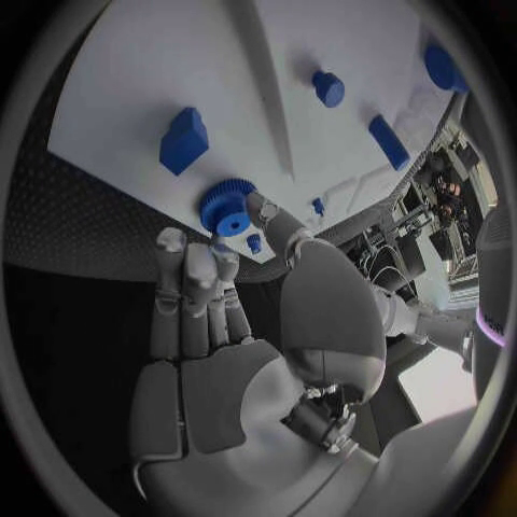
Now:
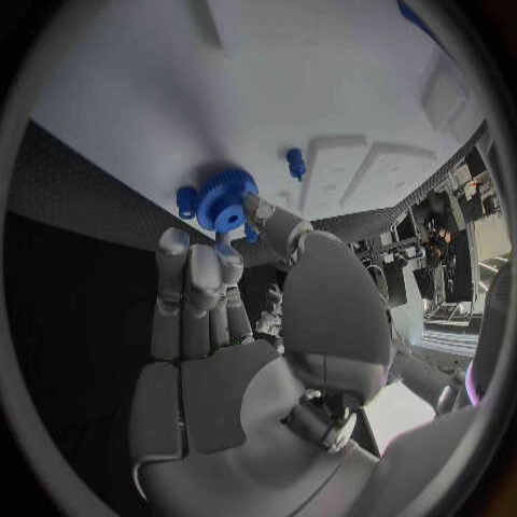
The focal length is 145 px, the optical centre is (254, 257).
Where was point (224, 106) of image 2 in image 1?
[284, 192]
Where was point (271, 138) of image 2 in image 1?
[305, 198]
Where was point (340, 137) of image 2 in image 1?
[341, 183]
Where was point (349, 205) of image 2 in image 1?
[354, 209]
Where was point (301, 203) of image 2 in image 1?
[320, 221]
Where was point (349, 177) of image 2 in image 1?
[349, 198]
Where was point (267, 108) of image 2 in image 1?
[304, 187]
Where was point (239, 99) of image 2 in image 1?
[292, 188]
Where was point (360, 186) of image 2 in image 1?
[357, 199]
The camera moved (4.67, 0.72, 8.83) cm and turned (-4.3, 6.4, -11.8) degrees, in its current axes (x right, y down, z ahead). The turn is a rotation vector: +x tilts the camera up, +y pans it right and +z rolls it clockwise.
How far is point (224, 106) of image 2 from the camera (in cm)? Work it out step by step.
Match in image 1: (284, 192)
Lens distortion: too large to triangulate
Depth ≈ 6.6 cm
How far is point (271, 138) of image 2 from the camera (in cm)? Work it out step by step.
Match in image 1: (305, 198)
Lens distortion: too large to triangulate
Depth ≈ 9.2 cm
